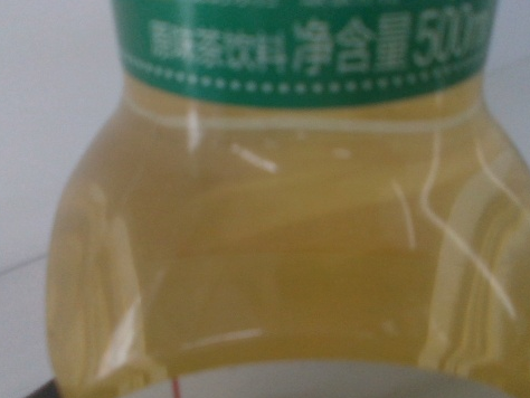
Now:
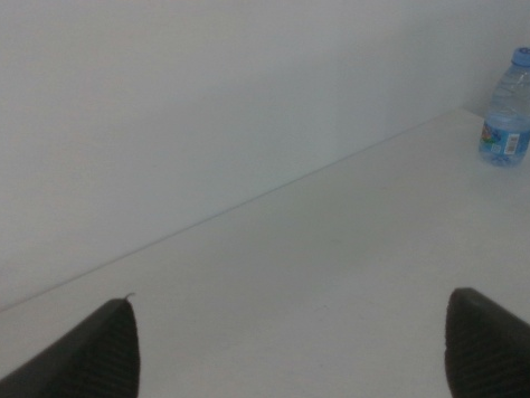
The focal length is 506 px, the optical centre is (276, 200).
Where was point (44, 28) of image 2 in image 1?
out of view
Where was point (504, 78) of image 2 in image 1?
out of view
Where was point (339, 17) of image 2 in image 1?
out of view
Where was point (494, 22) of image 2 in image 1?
out of view
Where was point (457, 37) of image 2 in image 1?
out of view
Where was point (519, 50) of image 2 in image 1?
out of view
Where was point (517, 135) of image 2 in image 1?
out of view
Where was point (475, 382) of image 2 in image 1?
on the gripper
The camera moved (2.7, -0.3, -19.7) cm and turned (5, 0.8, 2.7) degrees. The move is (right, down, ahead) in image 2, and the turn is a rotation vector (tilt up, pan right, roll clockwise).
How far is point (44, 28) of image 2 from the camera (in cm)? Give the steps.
In image 1: out of view, so can't triangulate
Depth by eye ~ 45.7 cm
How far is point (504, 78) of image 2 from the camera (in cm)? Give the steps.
In image 1: out of view, so can't triangulate
Depth by eye ~ 66.6 cm
